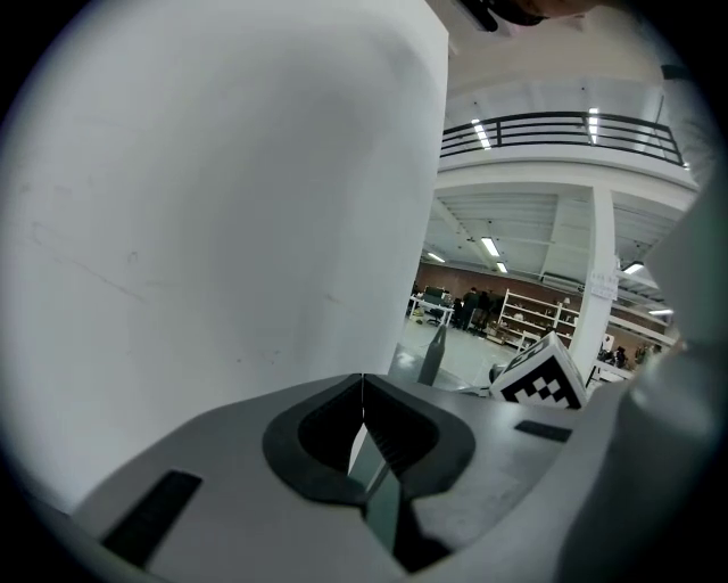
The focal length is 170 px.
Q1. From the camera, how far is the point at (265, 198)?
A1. That's 14.1 centimeters.

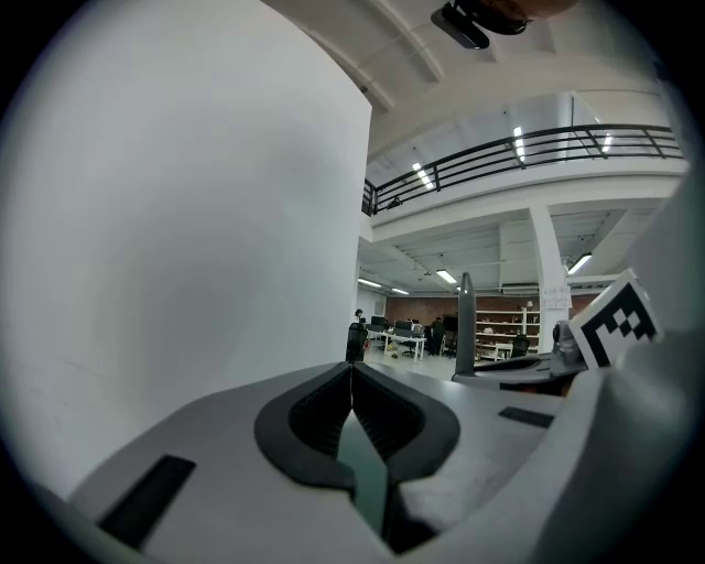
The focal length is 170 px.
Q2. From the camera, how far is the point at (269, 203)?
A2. That's 25.2 centimeters.

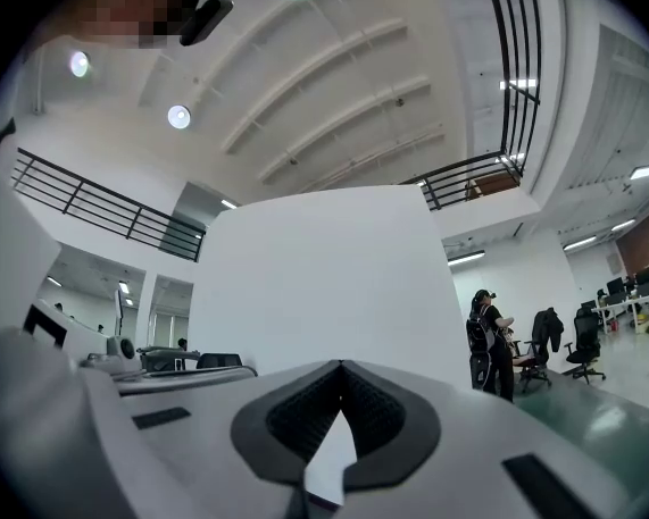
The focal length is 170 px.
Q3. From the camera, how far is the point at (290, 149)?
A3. That's 433.2 centimeters.

